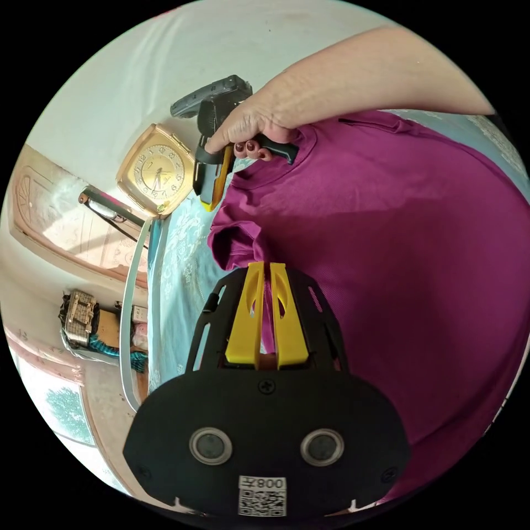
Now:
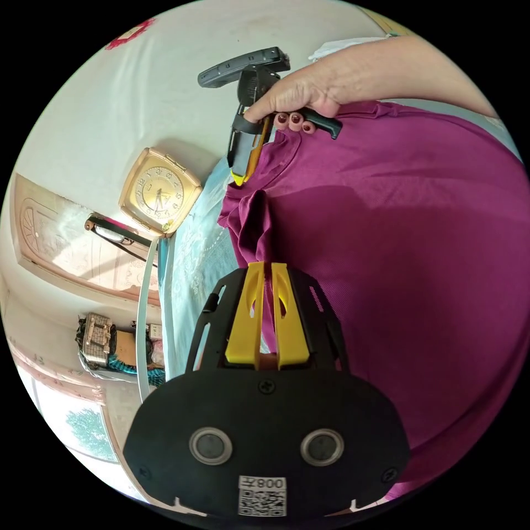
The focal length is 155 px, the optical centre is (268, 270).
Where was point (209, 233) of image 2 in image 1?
[207, 221]
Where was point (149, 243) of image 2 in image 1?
[142, 223]
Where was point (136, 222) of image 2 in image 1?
[131, 200]
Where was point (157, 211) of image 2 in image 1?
[154, 191]
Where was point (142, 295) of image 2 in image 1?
[130, 276]
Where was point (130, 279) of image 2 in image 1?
[118, 258]
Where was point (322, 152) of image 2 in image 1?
[337, 156]
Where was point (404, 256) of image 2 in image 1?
[406, 273]
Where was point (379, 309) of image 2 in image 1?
[377, 321]
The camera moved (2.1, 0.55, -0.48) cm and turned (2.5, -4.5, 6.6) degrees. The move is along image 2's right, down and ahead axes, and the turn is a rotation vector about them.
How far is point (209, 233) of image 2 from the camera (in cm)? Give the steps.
Match in image 1: (207, 221)
Lens distortion: small
Without the rotation = (207, 221) rotated by (-2.5, 4.5, -6.6) degrees = (217, 236)
Shift in x = 217 - 209 = 8 px, too small to triangulate
Depth by eye ≈ 43.3 cm
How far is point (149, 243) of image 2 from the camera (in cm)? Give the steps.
Match in image 1: (142, 223)
Lens distortion: too large to triangulate
Depth by eye ≈ 87.8 cm
